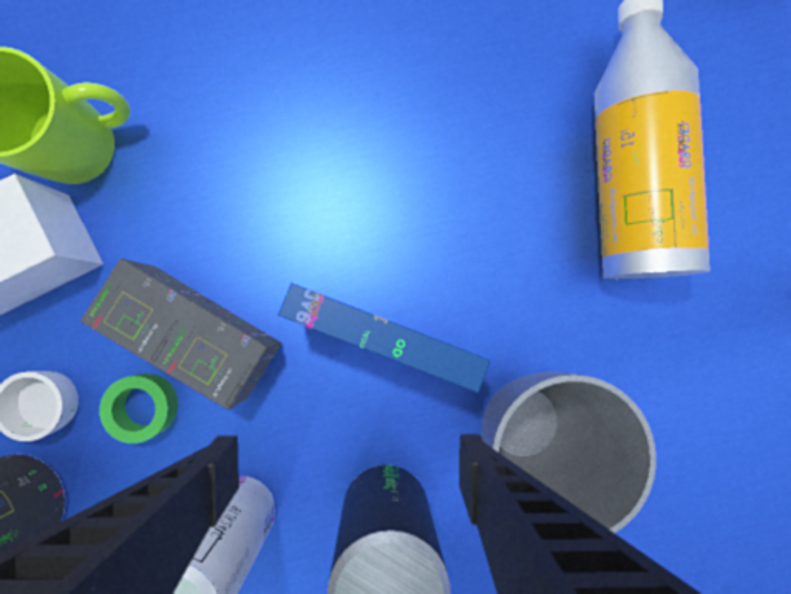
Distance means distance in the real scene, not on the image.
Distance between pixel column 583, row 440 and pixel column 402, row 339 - 16.6 centimeters
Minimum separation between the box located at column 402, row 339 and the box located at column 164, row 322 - 2.5 centimeters
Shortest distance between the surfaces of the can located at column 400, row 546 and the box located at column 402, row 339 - 8.1 centimeters
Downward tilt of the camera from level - 87 deg
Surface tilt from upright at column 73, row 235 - 0 deg
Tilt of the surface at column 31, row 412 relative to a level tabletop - 1 deg
